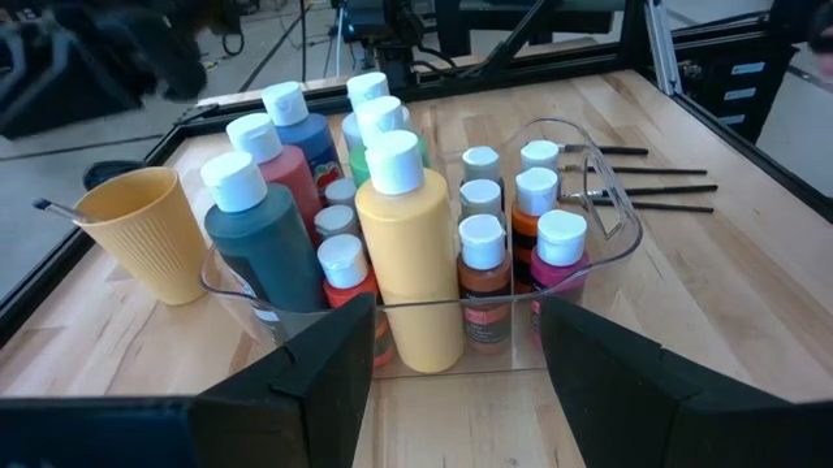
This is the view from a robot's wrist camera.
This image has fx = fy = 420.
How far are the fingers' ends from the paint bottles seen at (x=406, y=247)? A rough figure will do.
Around 11 cm to the paint bottles seen at (x=406, y=247).
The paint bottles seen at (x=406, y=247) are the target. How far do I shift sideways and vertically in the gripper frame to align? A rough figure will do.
To center the paint bottles seen at (x=406, y=247) on the tool axis, the gripper moves 2 cm to the left and 2 cm down.
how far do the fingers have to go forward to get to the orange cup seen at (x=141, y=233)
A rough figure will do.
I'd say 21 cm.
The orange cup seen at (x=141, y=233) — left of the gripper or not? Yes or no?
yes
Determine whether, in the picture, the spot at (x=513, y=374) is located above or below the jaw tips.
In the picture, the spot at (x=513, y=374) is below the jaw tips.
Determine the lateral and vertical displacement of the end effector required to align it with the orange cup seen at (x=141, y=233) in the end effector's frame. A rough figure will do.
To line the gripper up with the orange cup seen at (x=141, y=233) in its own frame, it should move 23 cm to the left and 5 cm down.
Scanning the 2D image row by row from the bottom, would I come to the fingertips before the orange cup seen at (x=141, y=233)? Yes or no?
Yes.
